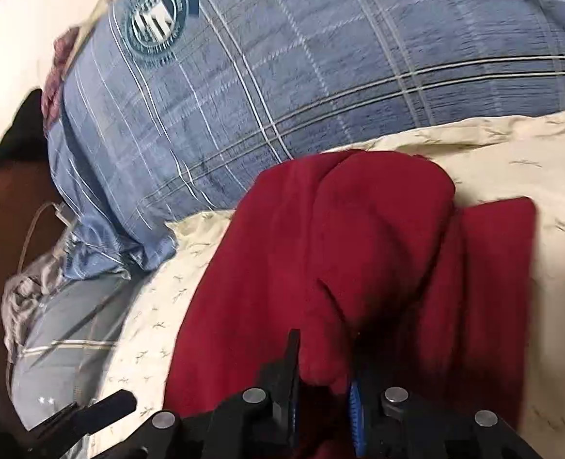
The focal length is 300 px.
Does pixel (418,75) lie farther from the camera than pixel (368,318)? Yes
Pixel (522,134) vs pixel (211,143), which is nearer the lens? Pixel (522,134)
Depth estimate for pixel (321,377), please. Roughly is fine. About 3 in
